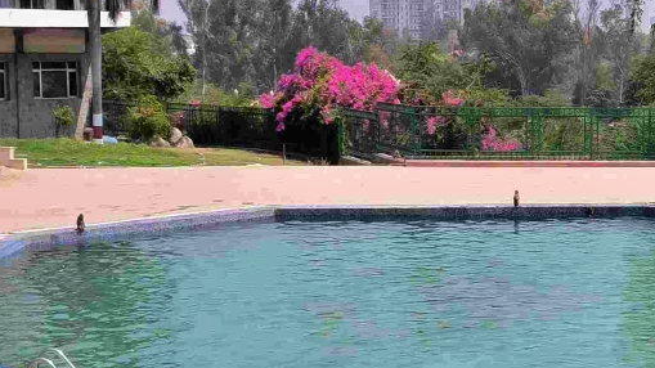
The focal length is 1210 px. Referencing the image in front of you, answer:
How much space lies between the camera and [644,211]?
23056 millimetres

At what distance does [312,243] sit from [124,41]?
37.4m

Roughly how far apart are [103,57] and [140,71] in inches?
65.4

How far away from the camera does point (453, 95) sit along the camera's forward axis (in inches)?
1293

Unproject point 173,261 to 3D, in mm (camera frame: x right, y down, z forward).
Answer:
(-2339, 1196, 19218)

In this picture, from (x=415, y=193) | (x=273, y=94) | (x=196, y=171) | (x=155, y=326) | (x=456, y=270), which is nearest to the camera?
(x=155, y=326)

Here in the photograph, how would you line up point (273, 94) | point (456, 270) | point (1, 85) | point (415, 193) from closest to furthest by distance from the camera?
point (456, 270), point (415, 193), point (273, 94), point (1, 85)

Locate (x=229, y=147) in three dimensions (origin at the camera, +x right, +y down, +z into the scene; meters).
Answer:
(-3.51, -1.35, 45.24)

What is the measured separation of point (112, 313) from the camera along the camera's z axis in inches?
620

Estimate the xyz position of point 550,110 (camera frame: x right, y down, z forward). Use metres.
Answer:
(5.77, -1.92, 31.07)

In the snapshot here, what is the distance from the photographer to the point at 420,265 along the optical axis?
730 inches

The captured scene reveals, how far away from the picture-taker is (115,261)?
1923 cm

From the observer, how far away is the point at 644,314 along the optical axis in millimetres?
15041

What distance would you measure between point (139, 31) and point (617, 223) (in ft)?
135

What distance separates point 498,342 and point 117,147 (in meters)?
25.7

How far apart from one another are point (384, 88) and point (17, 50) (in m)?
18.6

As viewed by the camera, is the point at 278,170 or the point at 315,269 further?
the point at 278,170

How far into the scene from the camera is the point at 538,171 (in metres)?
29.5

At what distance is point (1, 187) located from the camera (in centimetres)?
2756

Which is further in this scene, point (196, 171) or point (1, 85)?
point (1, 85)

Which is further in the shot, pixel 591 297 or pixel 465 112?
pixel 465 112

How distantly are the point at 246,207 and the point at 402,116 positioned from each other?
9.44 meters

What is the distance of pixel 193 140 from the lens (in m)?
48.3
